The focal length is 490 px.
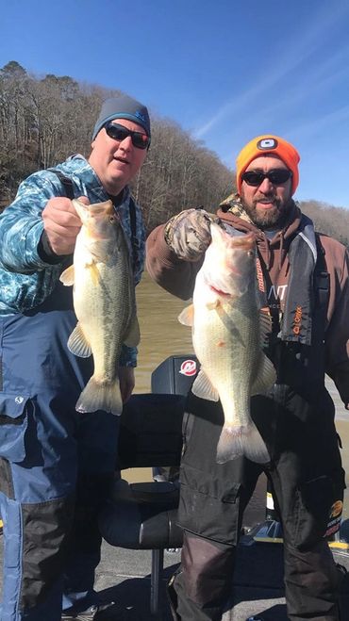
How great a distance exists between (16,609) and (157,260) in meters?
1.98

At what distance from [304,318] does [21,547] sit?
1887 millimetres

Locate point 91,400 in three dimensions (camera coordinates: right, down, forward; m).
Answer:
(-0.37, 0.40, 2.23)

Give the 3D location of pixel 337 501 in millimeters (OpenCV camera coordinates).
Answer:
(940, 1106, 2855)

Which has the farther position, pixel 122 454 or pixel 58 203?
pixel 122 454

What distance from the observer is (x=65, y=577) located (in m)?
3.20

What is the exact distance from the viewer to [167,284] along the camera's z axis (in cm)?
295

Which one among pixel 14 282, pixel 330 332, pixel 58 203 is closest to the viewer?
pixel 58 203

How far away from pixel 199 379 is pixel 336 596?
157 cm

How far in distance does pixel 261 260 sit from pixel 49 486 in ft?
5.56

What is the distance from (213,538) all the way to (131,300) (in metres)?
1.40

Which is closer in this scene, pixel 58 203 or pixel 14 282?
pixel 58 203

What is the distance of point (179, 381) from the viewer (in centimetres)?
427

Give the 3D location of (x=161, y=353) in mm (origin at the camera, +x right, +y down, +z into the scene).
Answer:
(-297, 1011, 11516)

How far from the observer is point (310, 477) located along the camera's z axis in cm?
276

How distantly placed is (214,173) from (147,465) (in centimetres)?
7807

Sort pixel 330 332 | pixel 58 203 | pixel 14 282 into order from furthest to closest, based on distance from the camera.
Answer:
pixel 330 332
pixel 14 282
pixel 58 203

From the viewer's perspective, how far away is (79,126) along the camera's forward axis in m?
56.8

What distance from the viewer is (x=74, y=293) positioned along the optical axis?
2121 millimetres

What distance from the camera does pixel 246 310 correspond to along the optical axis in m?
2.16

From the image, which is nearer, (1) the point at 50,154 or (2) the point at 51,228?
(2) the point at 51,228

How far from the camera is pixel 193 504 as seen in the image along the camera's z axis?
272 cm

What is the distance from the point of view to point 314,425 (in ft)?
9.06
